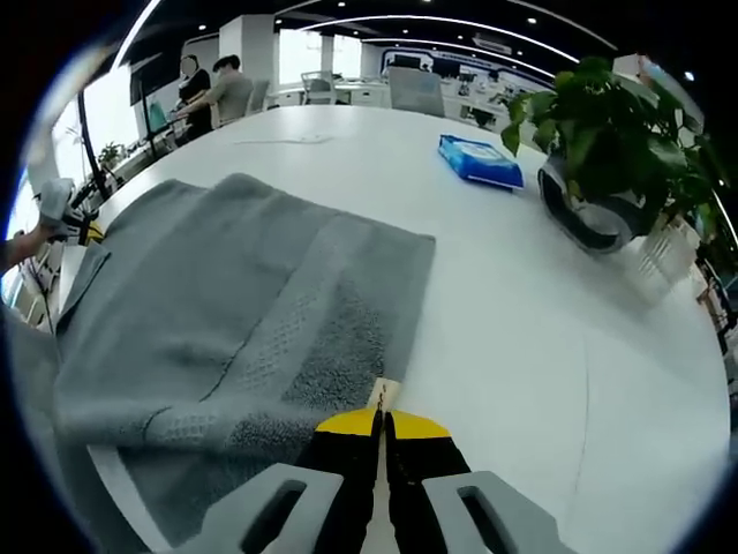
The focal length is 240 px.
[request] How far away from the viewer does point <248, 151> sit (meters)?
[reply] 0.390 meters.
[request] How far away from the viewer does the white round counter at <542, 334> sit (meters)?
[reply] 0.154 meters.
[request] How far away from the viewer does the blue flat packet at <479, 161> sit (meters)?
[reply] 0.299 meters.
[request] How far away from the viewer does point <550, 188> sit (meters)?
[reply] 0.259 meters.
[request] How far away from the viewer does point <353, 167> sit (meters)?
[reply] 0.315 meters.
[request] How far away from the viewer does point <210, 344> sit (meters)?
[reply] 0.124 meters.
